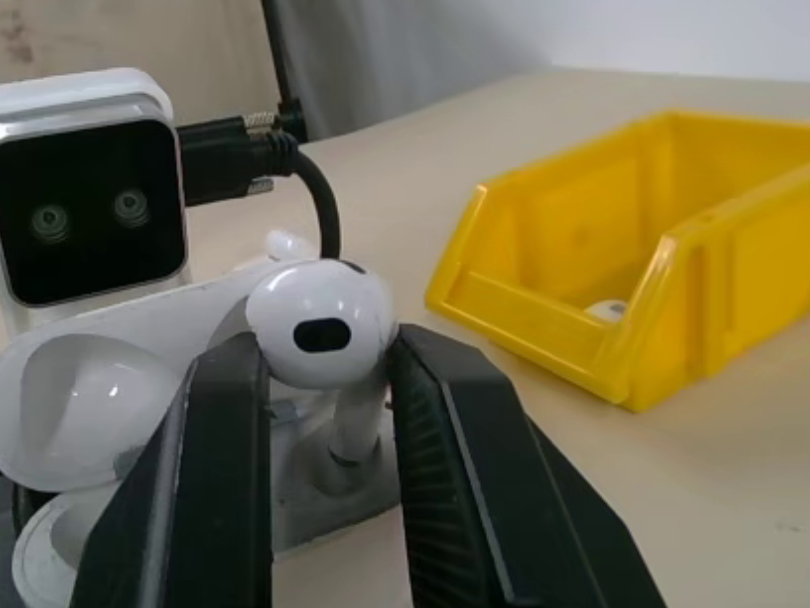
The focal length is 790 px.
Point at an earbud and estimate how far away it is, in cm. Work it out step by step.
Position in the image: (322, 314)
Endpoints: (249, 324), (394, 324)
Apparent size = 394 - 249 = 145 px
Real size ≈ 1.8 cm
Distance = focal length * real size / apparent size = 790 * 1.8 / 145 = 9.8 cm
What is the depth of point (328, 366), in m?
0.096
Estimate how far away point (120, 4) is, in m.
0.921
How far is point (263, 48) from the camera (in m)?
1.010
